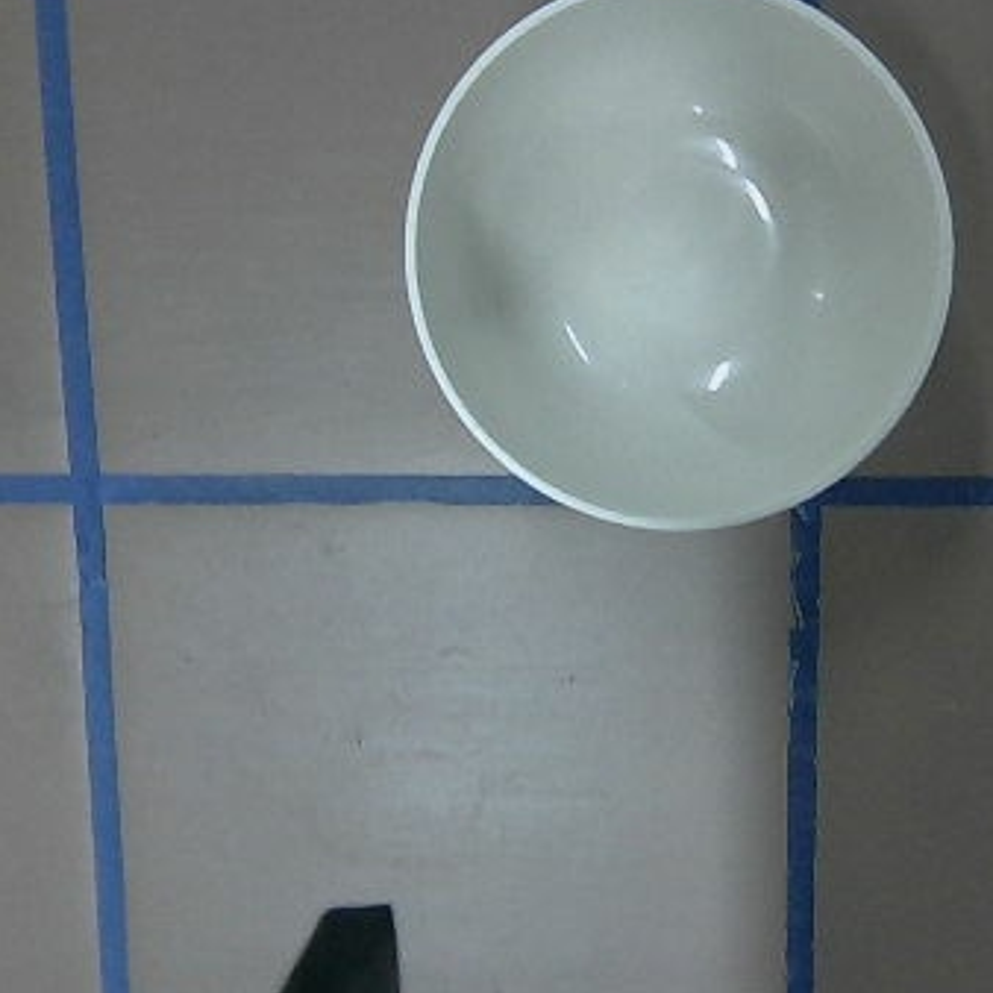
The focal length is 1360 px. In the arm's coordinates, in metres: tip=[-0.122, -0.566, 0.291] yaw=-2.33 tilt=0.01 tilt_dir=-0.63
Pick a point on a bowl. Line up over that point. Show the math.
Bowl: pixel (683, 236)
Going straight down, the gripper lands at: (746, 520)
Offset right in the picture ≈ -0.019 m
Offset up in the picture ≈ 0.095 m
Picture right, in the arm's axes = (cos(yaw), sin(yaw)) = (cos(-2.33), sin(-2.33)) = (-0.688, -0.725)
Picture up, in the arm's axes = (-sin(yaw), cos(yaw)) = (0.725, -0.688)
Move = offset right × picture right + offset up × picture up = -0.019 × (-0.688, -0.725) + 0.095 × (0.725, -0.688) = (0.082, -0.052) m
New position = tip + move = (-0.122, -0.566) + (0.082, -0.052) = (-0.040, -0.618) m
Distance to move = √(0.082² + (-0.052)²) = 0.097 m
Lined up already (within 0.02 m)? 0.097 ≥ 0.02, so no
